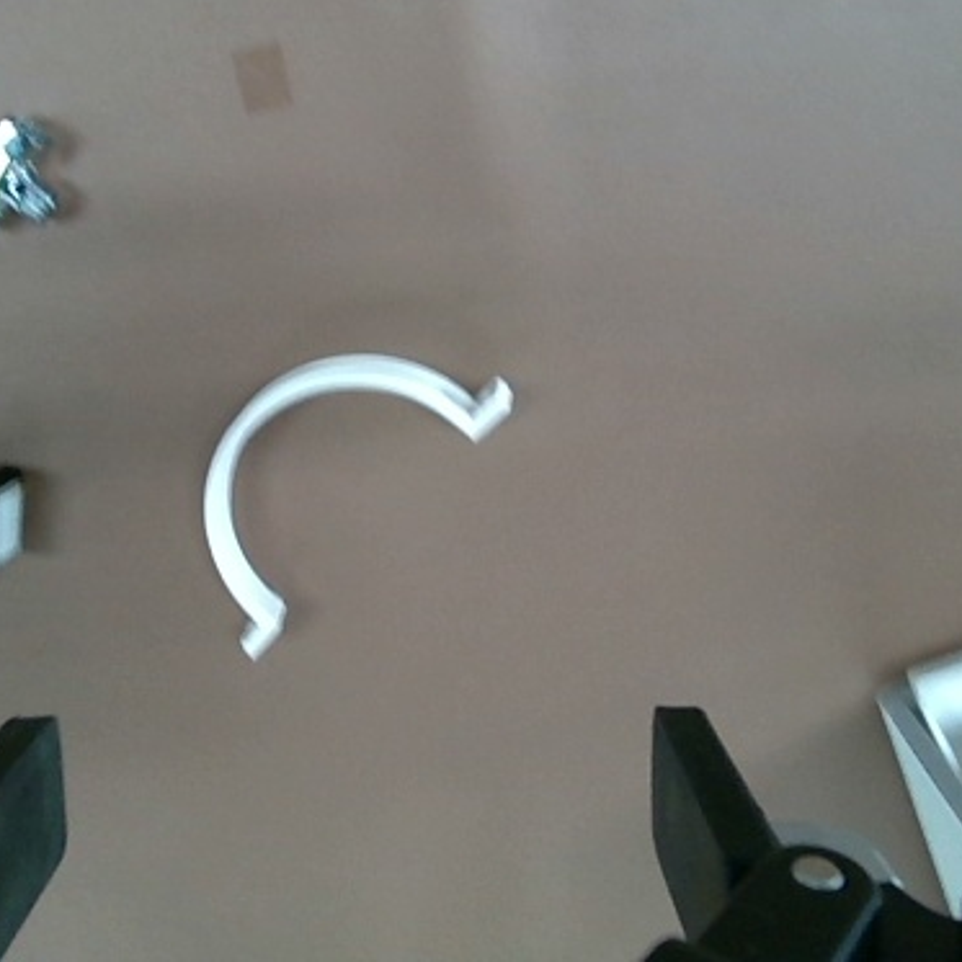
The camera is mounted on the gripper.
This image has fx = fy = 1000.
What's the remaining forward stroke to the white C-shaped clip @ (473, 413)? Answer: 13 inches
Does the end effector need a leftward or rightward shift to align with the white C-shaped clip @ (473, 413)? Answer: Right
